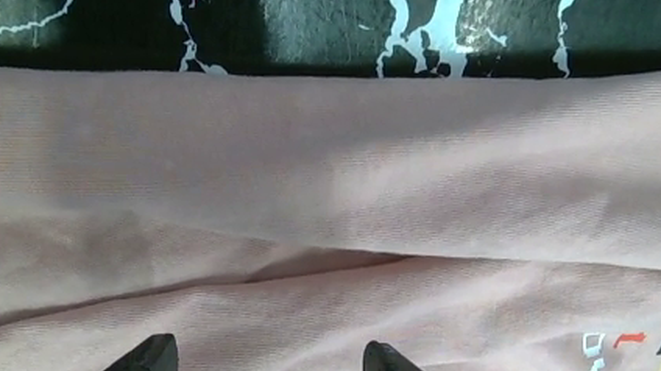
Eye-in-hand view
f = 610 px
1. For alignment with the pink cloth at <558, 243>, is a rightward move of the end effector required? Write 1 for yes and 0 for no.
1
